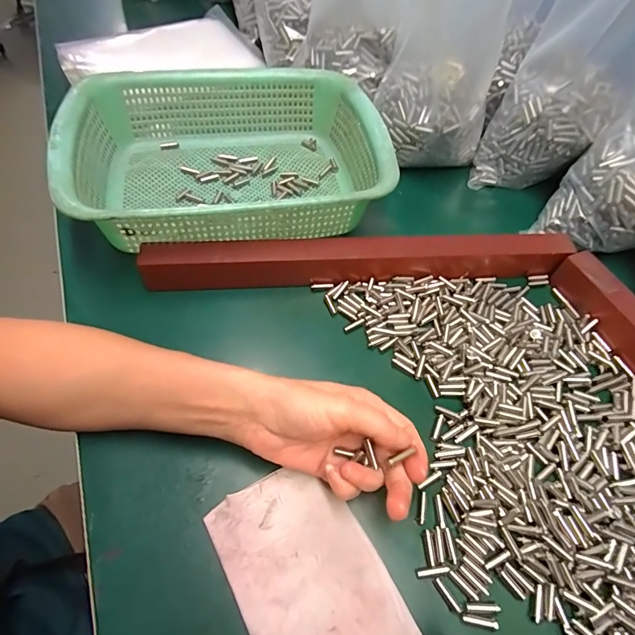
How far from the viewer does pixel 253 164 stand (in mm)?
469

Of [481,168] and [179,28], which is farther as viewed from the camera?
[179,28]

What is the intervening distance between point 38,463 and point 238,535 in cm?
34.3

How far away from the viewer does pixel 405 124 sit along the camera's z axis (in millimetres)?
435

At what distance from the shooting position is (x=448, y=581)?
0.257 metres

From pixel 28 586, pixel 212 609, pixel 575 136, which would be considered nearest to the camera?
pixel 212 609

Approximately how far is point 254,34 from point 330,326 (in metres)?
0.541

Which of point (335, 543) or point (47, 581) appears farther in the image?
point (47, 581)

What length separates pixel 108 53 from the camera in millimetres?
535

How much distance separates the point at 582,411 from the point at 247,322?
0.944 feet

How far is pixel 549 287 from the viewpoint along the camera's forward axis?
1.312 ft

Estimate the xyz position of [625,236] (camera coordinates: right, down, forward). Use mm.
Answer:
(298, -79, 389)

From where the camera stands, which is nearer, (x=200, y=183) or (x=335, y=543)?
(x=335, y=543)

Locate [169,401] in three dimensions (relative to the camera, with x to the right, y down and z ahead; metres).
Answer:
(-0.098, 0.056, 0.267)

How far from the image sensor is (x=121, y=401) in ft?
0.885

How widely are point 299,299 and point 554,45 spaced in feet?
1.174

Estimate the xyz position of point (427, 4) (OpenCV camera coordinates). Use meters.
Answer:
(0.111, -0.314, 0.404)

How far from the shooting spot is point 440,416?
31.7cm

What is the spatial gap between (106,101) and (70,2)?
552 millimetres

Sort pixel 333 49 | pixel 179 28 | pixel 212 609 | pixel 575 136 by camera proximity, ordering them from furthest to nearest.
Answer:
pixel 179 28
pixel 333 49
pixel 575 136
pixel 212 609

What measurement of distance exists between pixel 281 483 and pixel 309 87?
1.383 feet

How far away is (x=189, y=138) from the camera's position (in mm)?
470

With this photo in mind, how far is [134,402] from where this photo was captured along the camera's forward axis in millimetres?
269
